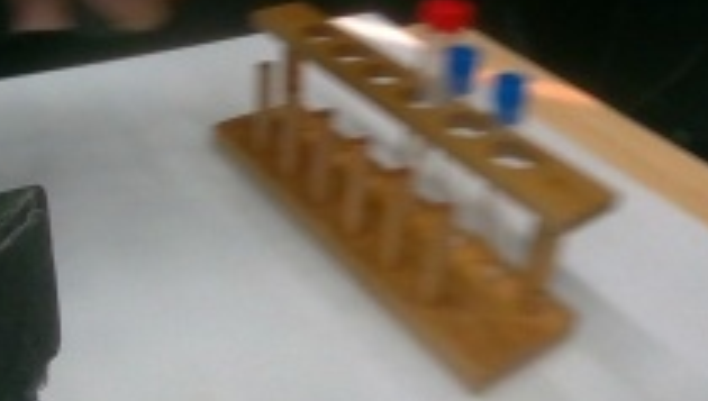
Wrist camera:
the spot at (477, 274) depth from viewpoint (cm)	36.8
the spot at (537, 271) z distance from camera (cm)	33.3
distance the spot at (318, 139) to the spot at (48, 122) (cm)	20.9
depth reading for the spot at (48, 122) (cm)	47.8
